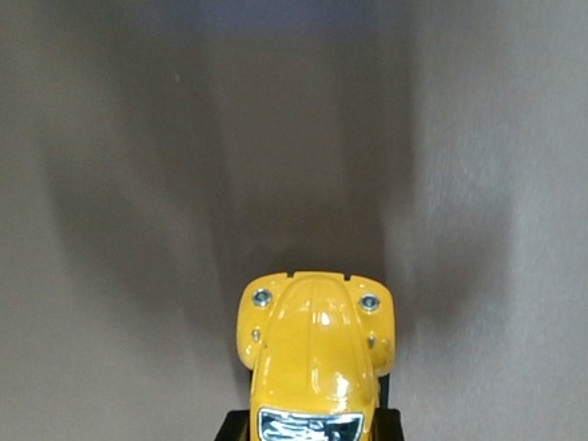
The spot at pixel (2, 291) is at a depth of 7.1 inches.
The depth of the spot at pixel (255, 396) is 5.6 inches.
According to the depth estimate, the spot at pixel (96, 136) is 6.3 inches from the camera.
